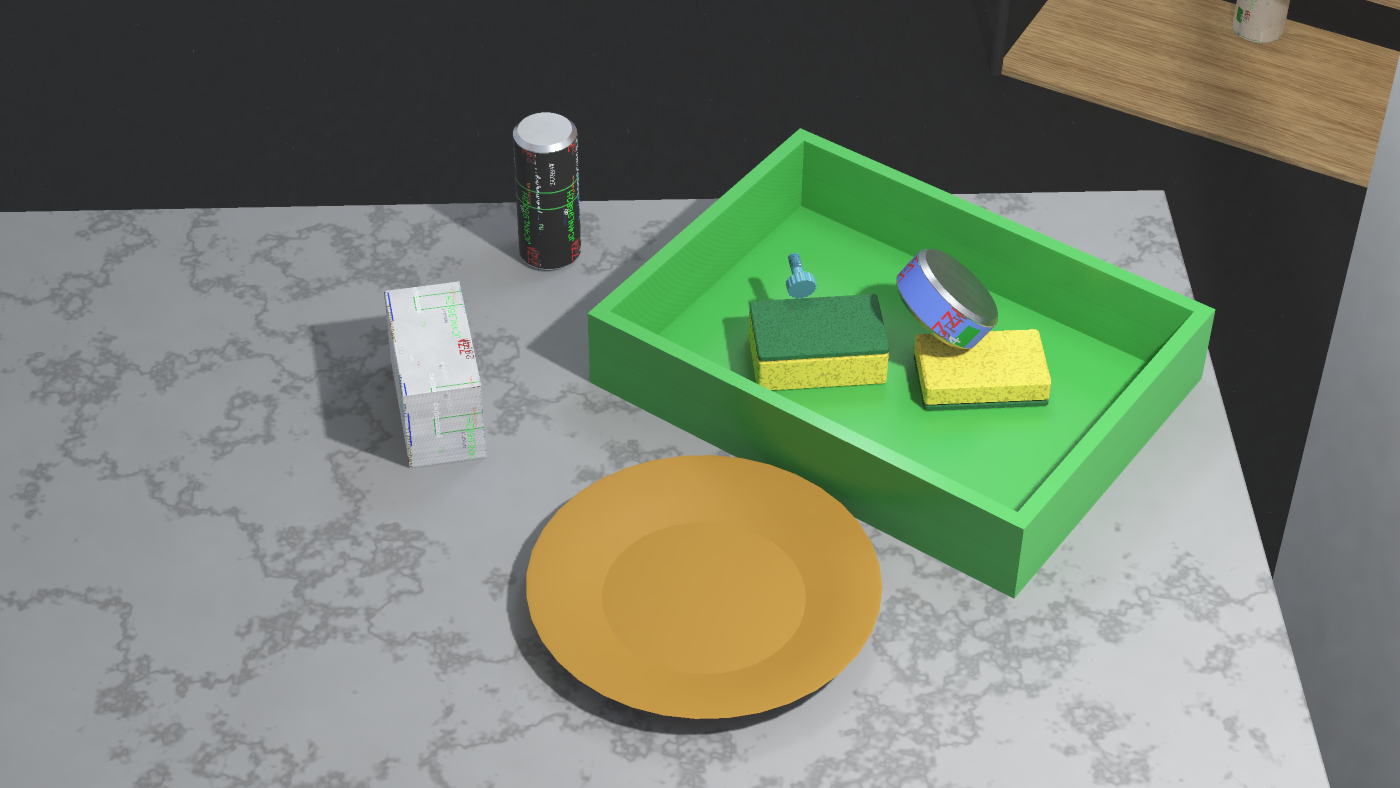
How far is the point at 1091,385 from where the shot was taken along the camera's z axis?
203.6 cm

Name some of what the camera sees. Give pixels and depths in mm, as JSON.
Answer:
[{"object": "can", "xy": [947, 299], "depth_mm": 1972}]

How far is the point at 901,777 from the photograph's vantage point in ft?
5.73

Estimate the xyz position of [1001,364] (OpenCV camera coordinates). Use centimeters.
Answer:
(24.2, -2.4, 201.4)

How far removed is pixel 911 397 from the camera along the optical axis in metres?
2.02

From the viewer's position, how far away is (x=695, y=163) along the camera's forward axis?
11.183ft

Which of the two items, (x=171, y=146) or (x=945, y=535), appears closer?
(x=945, y=535)

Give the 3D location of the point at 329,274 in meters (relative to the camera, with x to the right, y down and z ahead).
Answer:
(-0.316, -0.102, 2.135)

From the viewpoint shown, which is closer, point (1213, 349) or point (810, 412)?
point (810, 412)

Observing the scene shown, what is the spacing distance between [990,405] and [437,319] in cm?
44.7

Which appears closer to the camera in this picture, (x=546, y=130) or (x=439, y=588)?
(x=439, y=588)

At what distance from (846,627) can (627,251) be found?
474 mm

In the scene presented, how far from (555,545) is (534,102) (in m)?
1.71

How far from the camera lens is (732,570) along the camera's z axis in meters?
1.88

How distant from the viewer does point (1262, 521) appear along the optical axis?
2925 millimetres

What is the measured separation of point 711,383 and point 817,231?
285 millimetres

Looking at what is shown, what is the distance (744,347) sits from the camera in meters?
2.07

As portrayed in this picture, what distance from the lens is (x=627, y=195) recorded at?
11.014 ft
